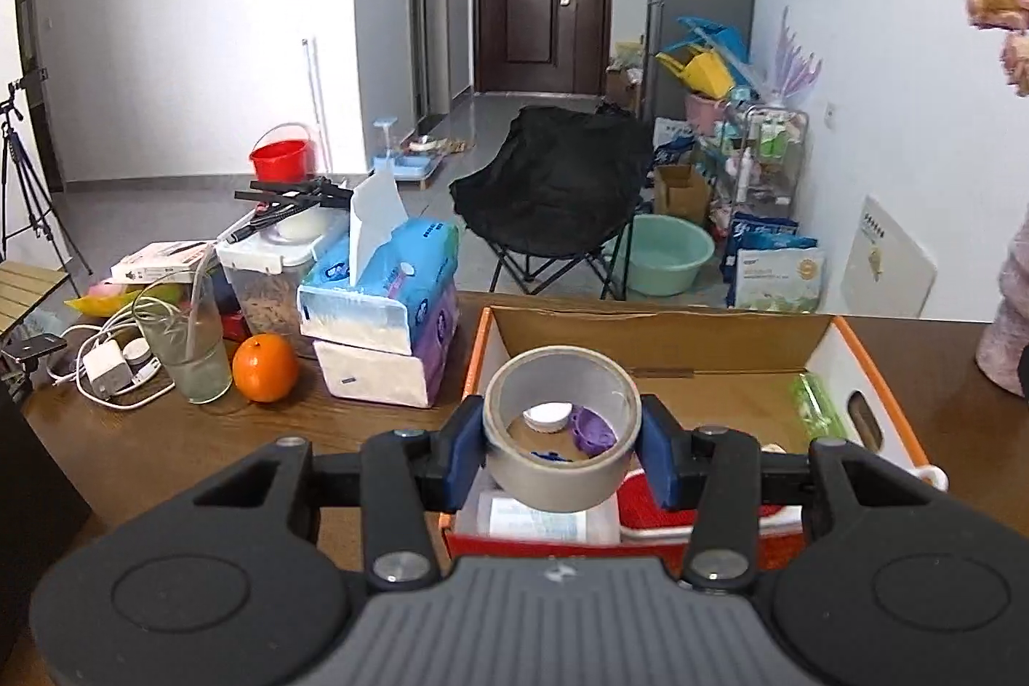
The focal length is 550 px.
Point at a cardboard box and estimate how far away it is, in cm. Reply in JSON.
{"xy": [681, 188], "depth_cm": 233.9}
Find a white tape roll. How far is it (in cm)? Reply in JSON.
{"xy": [547, 375], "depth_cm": 15.7}
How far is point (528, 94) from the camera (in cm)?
453.3
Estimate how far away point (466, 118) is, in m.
3.88
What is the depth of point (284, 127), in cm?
258.1
